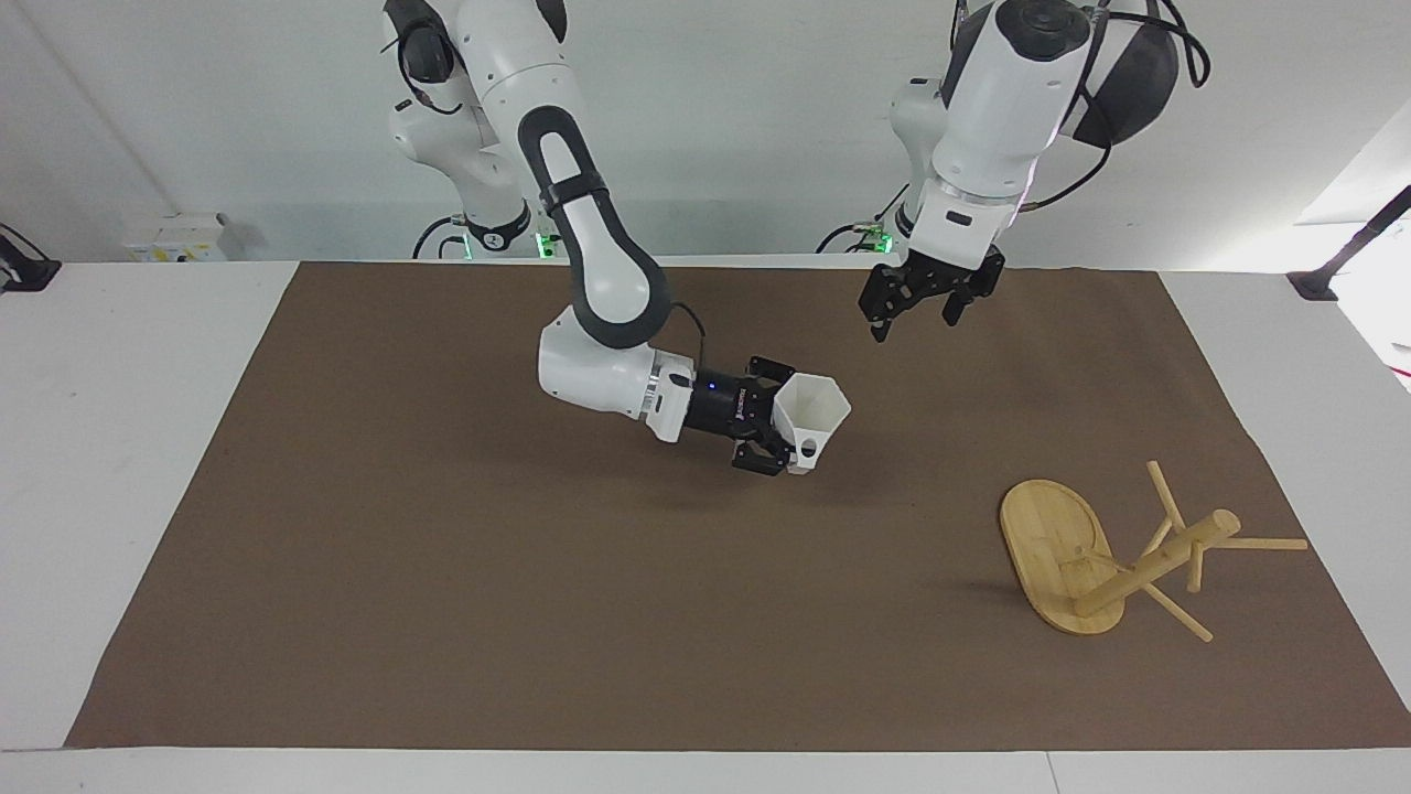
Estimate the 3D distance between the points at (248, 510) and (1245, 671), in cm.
132.6
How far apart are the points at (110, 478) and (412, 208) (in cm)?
111.3
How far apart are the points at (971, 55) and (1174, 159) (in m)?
1.75
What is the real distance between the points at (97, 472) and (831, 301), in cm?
115.4
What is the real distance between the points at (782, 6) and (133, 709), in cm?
162.2
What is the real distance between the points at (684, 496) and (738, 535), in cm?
9.5
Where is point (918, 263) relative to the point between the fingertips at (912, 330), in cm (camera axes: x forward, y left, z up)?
-10.3, 2.5, 5.6
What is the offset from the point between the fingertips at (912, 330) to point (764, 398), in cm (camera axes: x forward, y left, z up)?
4.3, 16.4, -7.7
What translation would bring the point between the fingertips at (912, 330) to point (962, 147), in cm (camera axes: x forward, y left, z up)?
-21.3, 2.4, 12.9
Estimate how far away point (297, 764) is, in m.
0.77
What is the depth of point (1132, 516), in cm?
96.3
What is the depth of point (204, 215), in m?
1.85
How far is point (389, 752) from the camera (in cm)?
77.2
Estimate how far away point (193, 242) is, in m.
1.85
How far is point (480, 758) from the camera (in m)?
0.77
